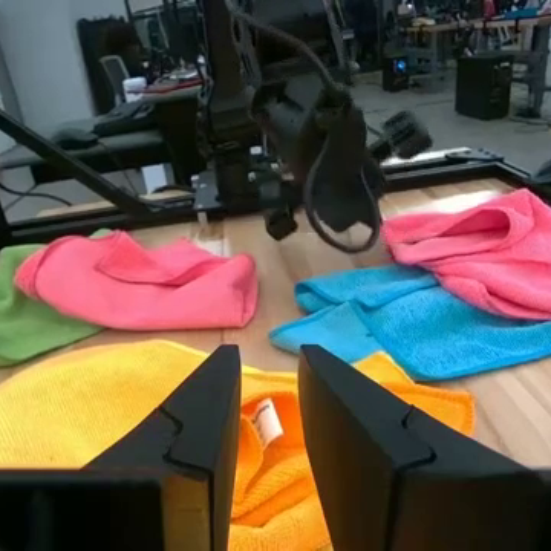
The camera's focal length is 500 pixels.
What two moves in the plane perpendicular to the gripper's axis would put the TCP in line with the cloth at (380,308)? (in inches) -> 4.3 in right and 4.2 in down
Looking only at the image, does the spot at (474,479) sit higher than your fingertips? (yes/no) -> no
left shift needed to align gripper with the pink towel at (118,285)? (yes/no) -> yes
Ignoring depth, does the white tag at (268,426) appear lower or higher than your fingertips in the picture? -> lower
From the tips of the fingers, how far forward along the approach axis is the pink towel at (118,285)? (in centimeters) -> 35.4 cm
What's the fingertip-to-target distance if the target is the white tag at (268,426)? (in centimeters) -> 15.6 cm
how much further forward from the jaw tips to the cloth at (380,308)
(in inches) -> 10.5 in
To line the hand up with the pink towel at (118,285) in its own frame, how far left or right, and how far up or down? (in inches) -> 4.7 in left and 4.8 in down
